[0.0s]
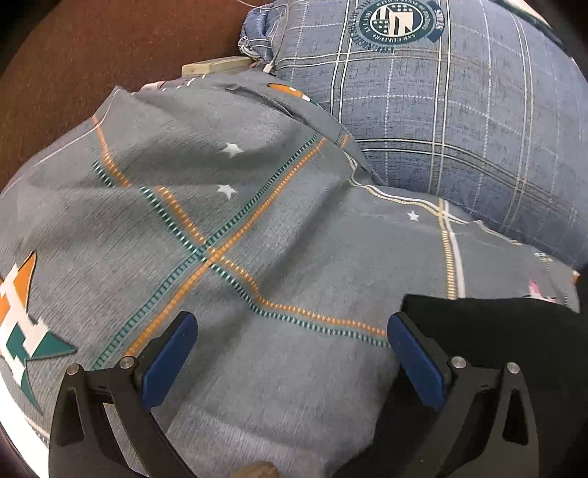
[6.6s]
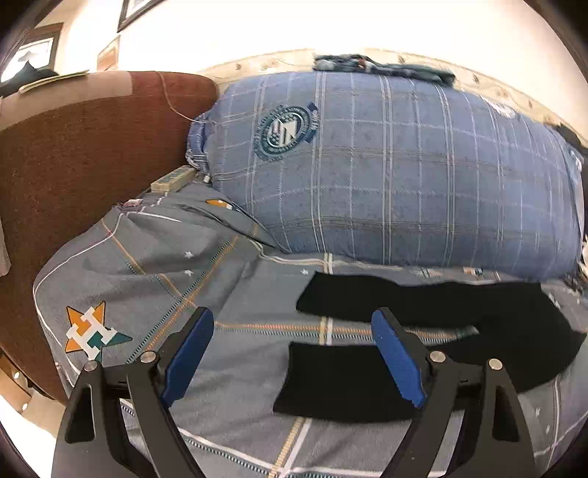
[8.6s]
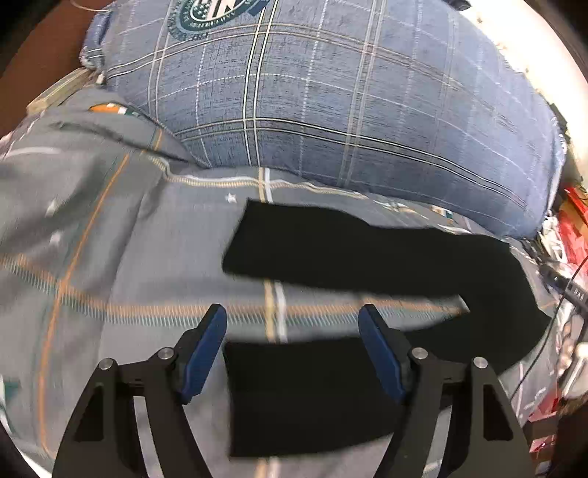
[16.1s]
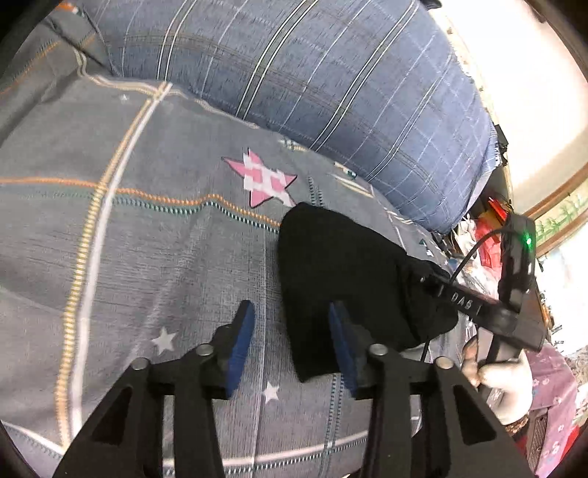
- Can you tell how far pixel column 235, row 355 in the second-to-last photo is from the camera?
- 166 mm
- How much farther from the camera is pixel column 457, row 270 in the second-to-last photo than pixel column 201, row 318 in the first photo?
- 126 mm
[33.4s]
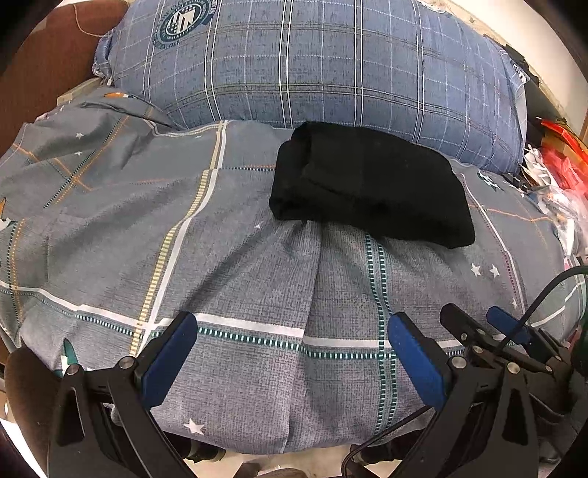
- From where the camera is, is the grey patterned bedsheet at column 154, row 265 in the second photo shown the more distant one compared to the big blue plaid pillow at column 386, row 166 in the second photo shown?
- no
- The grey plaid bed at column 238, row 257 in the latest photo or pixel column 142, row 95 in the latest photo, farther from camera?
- pixel column 142, row 95 in the latest photo
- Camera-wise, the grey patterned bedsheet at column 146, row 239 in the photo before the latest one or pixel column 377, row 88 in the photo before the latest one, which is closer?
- the grey patterned bedsheet at column 146, row 239 in the photo before the latest one
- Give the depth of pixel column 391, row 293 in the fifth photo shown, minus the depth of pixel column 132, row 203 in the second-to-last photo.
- 47 mm
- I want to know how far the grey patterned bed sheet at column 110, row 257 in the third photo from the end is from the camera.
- 191 mm
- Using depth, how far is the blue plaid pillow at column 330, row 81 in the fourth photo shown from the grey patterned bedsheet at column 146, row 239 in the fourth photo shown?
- 357 mm
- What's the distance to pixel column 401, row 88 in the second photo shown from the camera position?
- 400 mm
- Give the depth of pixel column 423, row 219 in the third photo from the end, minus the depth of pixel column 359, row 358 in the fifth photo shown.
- 206 mm
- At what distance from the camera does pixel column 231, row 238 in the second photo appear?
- 438 mm
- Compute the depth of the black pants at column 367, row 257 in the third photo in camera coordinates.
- 253 mm
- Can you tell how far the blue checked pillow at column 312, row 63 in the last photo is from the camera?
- 357 mm
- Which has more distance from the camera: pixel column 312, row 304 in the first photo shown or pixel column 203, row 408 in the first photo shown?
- pixel column 312, row 304 in the first photo shown
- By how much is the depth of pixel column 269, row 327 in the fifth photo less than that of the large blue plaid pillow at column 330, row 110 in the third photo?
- 132 mm
